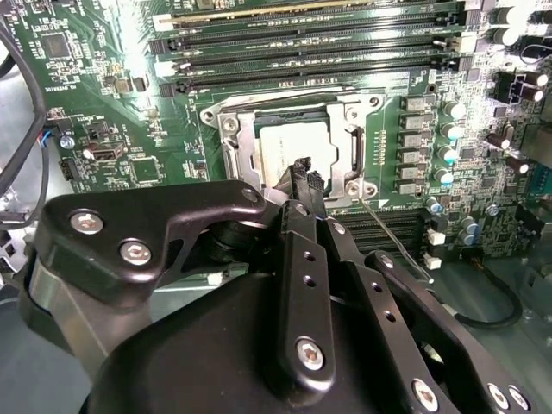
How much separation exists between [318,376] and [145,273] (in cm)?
4.0

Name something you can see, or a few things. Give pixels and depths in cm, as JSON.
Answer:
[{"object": "cpu cover", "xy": [245, 147], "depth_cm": 19.7}]

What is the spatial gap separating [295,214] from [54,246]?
0.078 meters

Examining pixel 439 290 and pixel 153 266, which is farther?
pixel 439 290

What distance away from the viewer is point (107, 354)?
0.203 ft

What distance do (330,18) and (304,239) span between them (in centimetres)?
12.4

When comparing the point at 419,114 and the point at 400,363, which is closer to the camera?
the point at 400,363

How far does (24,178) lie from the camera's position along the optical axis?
230mm

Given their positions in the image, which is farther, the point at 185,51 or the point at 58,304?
the point at 185,51

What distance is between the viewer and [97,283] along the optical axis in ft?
0.223

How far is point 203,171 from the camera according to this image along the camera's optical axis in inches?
8.34

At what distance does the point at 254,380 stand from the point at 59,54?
0.197 metres

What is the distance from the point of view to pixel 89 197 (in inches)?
3.15

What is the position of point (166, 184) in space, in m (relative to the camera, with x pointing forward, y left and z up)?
(0.217, 0.069, 0.013)

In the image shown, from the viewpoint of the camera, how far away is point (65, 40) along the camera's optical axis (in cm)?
17.7

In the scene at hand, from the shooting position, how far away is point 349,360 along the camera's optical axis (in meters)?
0.076

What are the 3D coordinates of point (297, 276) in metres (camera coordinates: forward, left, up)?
(0.086, -0.006, -0.018)

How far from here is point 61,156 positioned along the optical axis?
0.207 m
